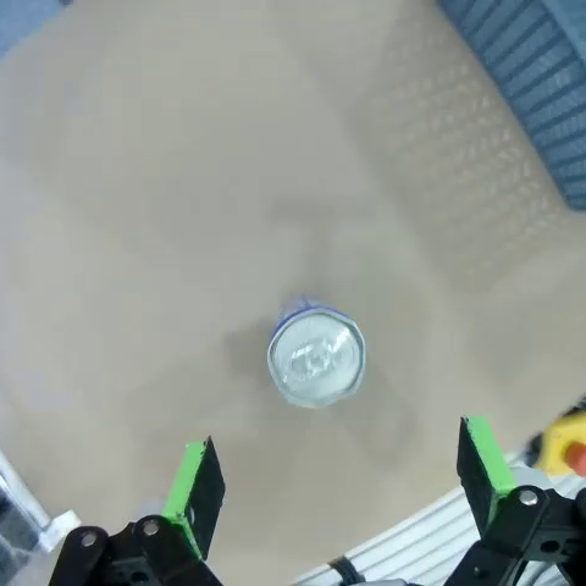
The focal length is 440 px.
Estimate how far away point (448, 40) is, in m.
0.337
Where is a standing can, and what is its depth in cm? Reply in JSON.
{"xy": [318, 358], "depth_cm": 22.5}
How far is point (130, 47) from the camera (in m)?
0.320
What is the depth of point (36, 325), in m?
0.337
